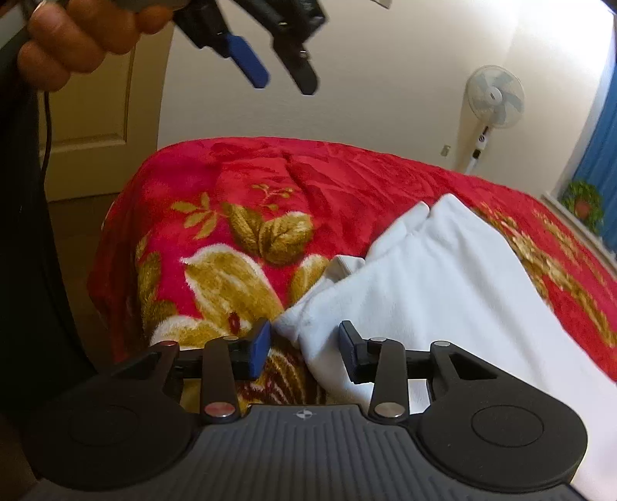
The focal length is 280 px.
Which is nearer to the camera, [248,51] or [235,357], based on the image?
[235,357]

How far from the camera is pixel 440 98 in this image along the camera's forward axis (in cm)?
150.1

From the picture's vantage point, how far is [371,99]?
4.373 ft

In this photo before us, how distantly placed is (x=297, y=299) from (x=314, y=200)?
0.13 metres

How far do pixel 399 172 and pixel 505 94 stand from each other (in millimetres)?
1670

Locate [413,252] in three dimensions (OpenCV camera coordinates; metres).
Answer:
(0.090, -0.004, 0.227)

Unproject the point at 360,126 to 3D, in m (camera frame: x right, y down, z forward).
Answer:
(0.306, -0.711, 1.436)

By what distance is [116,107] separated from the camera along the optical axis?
0.73m

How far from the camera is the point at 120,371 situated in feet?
0.22

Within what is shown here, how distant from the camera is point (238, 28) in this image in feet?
2.74

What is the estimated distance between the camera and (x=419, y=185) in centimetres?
43.8

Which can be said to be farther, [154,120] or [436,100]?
[436,100]

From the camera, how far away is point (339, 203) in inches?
11.39

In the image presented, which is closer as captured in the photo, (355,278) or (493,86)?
(355,278)

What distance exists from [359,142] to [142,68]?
3.855 ft

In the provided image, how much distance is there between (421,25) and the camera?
1.07 meters

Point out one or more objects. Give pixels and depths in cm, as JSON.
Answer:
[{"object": "white cloth", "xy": [455, 285], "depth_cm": 20.6}, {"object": "door", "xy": [104, 116], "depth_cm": 73.1}]

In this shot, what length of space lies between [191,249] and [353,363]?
143mm
